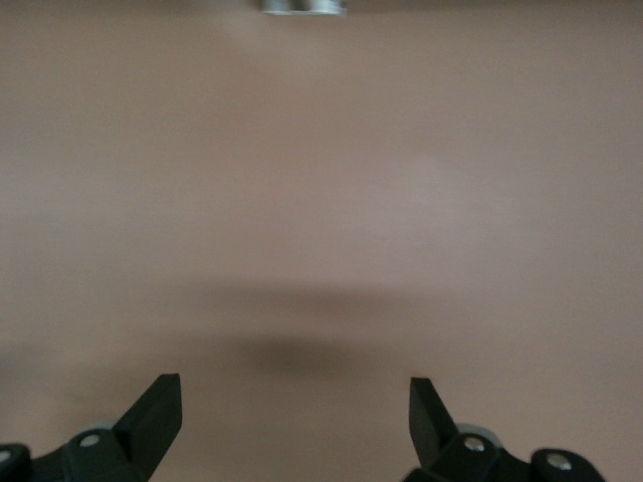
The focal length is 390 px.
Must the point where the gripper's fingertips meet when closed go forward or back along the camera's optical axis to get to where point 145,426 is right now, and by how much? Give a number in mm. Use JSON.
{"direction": "back", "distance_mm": 44}

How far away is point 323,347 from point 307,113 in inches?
10.45

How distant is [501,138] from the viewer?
422 millimetres

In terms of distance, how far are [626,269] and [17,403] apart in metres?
0.731

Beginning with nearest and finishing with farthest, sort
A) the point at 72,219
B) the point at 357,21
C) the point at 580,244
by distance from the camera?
the point at 580,244 → the point at 357,21 → the point at 72,219

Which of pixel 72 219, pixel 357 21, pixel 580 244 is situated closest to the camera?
pixel 580 244

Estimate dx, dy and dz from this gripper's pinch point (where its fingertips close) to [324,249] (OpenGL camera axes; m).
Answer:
(0.011, 0.052, -0.270)

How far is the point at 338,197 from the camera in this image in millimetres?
435

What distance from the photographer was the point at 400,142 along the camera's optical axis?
43.8cm

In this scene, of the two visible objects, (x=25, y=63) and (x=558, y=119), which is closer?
(x=558, y=119)

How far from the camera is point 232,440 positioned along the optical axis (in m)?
0.446

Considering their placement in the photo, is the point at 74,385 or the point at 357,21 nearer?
the point at 357,21

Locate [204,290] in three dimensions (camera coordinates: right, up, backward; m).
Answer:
(-0.140, -0.056, -0.453)

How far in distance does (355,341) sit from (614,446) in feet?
0.935

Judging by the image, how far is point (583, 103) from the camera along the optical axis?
0.411 m

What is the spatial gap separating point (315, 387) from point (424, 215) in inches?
8.94

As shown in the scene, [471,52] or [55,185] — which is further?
[55,185]

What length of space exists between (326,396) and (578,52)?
464 mm

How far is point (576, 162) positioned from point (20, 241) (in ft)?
2.176

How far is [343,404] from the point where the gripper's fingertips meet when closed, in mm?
297

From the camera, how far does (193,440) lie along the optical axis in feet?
1.485

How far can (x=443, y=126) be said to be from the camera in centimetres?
43.2

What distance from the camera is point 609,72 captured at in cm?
40.8

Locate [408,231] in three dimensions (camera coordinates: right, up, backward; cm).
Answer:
(9.4, 1.2, -43.4)

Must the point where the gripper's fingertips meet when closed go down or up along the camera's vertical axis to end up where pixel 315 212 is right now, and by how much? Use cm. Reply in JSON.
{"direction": "up", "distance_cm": 9.3}

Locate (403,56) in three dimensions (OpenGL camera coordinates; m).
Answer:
(0.090, 0.212, -0.440)

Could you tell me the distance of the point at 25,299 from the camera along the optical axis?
48.8cm
